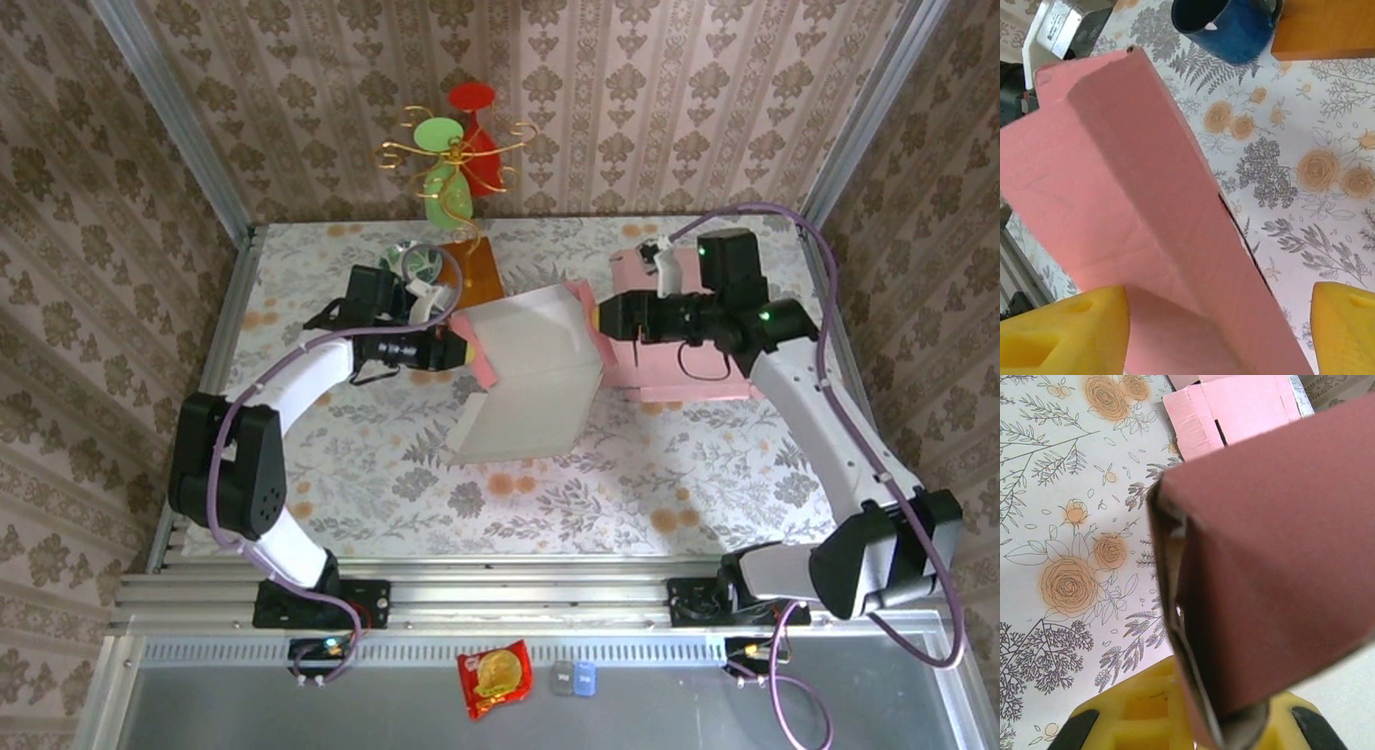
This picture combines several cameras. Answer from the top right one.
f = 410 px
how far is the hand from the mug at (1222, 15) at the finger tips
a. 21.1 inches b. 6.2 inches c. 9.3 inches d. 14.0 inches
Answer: d. 14.0 inches
